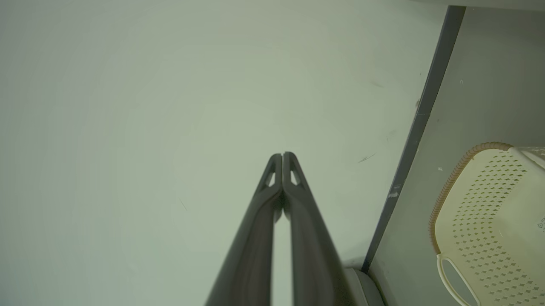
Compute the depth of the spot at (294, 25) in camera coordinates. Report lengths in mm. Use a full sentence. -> The range from the camera to the spot at (294, 25) is 441 millimetres.
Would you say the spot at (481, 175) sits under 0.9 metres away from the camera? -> Yes
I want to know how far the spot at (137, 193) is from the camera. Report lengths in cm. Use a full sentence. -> Along the camera's viewing axis, the spot at (137, 193) is 56.1 centimetres out.
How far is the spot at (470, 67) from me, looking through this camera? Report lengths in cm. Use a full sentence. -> The depth of the spot at (470, 67) is 43.0 centimetres.
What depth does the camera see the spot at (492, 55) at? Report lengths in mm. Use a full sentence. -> The spot at (492, 55) appears at a camera distance of 382 millimetres.
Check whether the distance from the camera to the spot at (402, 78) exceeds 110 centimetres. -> No
